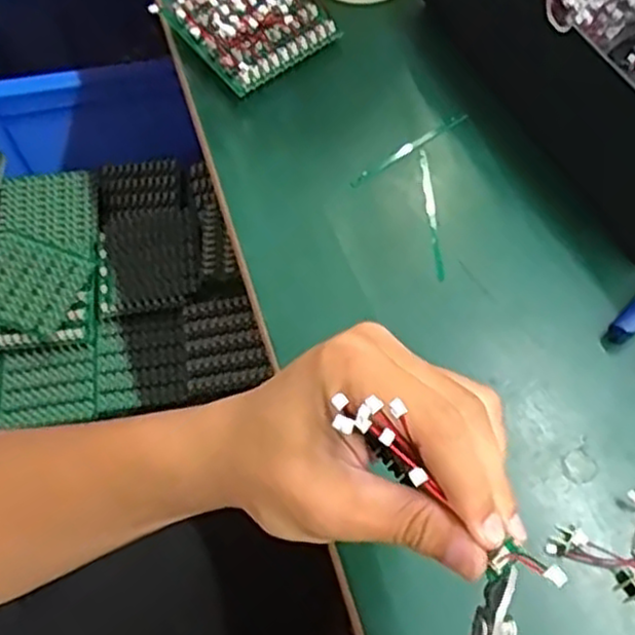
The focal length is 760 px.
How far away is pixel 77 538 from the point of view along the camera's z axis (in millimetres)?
314

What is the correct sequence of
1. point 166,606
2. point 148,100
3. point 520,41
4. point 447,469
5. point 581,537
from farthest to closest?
point 148,100 > point 166,606 > point 520,41 > point 581,537 > point 447,469

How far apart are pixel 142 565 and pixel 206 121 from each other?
0.996ft

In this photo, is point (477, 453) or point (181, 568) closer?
point (477, 453)

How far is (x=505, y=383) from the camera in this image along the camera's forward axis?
1.301 feet

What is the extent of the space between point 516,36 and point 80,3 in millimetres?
900

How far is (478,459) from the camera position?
247 mm

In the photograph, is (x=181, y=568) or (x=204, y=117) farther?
(x=181, y=568)

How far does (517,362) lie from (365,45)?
225mm

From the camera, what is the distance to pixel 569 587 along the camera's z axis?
1.152 feet

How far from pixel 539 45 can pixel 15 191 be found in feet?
1.68

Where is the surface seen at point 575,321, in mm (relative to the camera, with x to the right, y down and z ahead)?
(143, 2, 414)

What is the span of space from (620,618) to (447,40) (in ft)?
1.17

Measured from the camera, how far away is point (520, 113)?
476mm

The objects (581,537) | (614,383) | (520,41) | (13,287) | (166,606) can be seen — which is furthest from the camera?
(13,287)

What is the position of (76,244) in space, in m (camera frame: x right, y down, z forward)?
(-0.221, -0.068, 0.709)

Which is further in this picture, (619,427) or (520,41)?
(520,41)

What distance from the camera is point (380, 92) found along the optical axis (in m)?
0.47

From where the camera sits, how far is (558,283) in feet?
1.40

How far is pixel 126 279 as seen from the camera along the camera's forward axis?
0.68 meters

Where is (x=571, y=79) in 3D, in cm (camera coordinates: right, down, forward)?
(15.2, -14.2, 44.5)

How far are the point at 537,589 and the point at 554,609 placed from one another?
0.01m

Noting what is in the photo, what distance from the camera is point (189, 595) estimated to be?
53.9 centimetres
